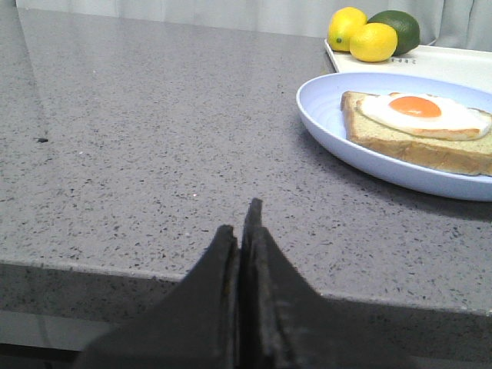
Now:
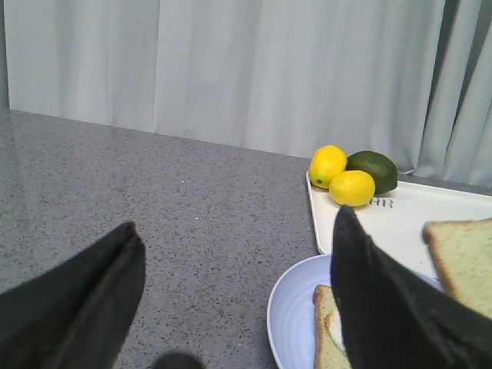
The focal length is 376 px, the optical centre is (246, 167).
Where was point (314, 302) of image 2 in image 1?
[343, 106]
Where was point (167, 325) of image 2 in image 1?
[196, 123]
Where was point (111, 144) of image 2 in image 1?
[122, 28]
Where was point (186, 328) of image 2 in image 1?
[215, 125]
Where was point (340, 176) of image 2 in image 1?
[362, 28]
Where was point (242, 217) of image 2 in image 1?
[262, 68]
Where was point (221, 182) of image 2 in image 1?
[237, 50]
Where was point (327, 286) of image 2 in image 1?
[354, 92]
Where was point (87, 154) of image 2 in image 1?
[99, 33]
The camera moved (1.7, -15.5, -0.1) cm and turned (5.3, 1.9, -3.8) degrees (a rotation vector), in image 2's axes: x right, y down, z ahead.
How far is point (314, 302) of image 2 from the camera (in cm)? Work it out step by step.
Same point in image 1: (343, 106)
Lens distortion: small
With the camera's turn undone = (343, 106) rotated by (-5.3, -1.9, 3.8) degrees = (332, 148)
Shift in y = 148 − 302 = -154 px
Pixels from centre = 148 − 167 = -19 px
Depth = (focal length × move down − pixels from centre × move ahead) ÷ shift = (376 × (-15.5) − (-19) × (-0.1)) ÷ (-154) = (-5828 − 1.9) ÷ (-154) = -5829.9 ÷ (-154) = 37.9 cm
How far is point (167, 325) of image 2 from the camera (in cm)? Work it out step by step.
Same point in image 1: (196, 123)
Lens distortion: small
With the camera's turn undone = (196, 123) rotated by (-5.3, -1.9, 3.8) degrees = (186, 154)
Shift in y = 154 − 325 = -171 px
Pixels from centre = 154 − 167 = -13 px
Depth = (focal length × move down − pixels from centre × move ahead) ÷ shift = (376 × (-15.5) − (-13) × (-0.1)) ÷ (-171) = (-5828 − 1.3) ÷ (-171) = -5829.3 ÷ (-171) = 34.1 cm
